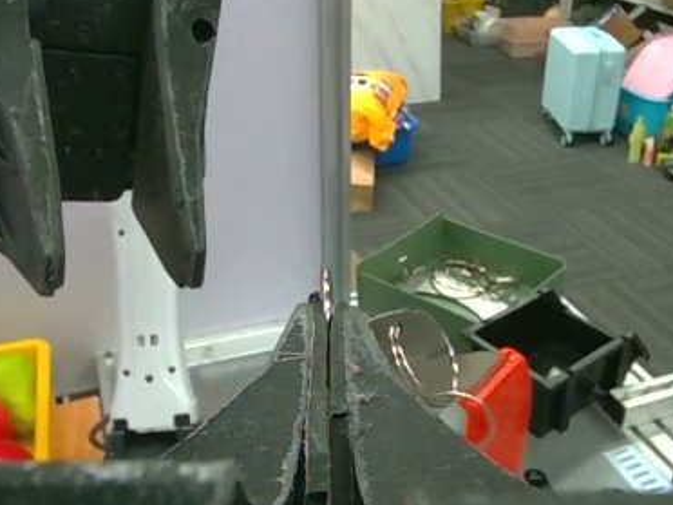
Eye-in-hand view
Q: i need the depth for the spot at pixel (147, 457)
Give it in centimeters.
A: 58.7 centimeters
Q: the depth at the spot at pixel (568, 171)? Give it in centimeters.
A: 348.4 centimeters
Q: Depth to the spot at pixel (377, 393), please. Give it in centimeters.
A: 10.2 centimeters
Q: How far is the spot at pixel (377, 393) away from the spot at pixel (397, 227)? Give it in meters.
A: 2.910 meters
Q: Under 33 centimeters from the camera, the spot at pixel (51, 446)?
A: no
